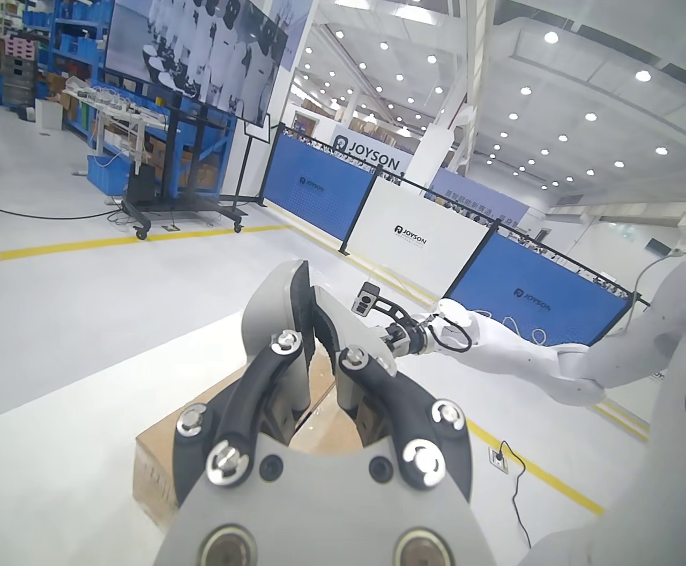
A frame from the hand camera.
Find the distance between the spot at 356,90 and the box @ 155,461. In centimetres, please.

Roughly 717.8 centimetres in a straight line.

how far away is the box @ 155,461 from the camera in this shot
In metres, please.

Estimated at 0.243 metres.

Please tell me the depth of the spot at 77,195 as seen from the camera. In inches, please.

79.6 inches.

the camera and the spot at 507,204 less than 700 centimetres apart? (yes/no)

Yes

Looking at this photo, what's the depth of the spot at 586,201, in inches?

The camera is 209.0 inches from the spot at 586,201.

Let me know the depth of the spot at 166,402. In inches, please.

Close to 17.7 inches.

